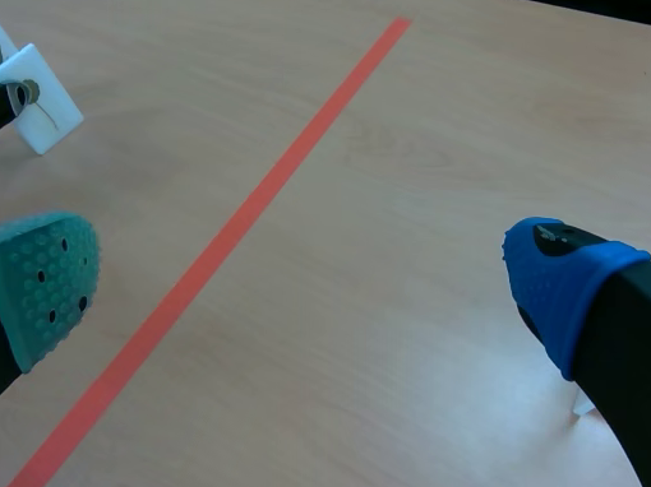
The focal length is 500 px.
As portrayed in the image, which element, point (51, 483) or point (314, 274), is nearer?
point (51, 483)

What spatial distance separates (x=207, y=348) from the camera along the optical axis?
0.358 metres

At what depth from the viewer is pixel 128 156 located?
480mm

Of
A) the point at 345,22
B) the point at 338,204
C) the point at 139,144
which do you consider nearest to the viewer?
the point at 338,204

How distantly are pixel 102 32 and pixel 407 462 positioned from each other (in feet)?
1.972

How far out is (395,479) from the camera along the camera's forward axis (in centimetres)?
29.8

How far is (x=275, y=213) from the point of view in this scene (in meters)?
0.424

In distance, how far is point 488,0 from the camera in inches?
23.25

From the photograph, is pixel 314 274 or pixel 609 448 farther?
pixel 314 274

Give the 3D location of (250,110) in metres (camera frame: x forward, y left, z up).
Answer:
(0.507, 0.076, 0.136)

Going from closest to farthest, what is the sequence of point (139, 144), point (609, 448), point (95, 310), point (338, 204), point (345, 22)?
point (609, 448)
point (95, 310)
point (338, 204)
point (139, 144)
point (345, 22)

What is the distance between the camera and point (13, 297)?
0.280 feet

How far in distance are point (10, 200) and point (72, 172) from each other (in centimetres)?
5.7

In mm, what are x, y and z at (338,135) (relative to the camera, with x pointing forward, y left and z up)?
(474, -13, 103)

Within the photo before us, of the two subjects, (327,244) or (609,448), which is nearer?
(609,448)

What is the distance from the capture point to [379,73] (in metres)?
0.525

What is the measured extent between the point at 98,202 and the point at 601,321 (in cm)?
44.2

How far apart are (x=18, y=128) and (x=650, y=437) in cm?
52.7

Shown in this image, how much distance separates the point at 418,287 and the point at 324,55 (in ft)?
1.024

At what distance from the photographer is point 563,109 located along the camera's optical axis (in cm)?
46.8

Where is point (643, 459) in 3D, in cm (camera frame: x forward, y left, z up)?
(7.9, -5.1, -3.5)

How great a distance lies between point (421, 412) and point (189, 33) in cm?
51.0

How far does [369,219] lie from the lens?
41.2 cm
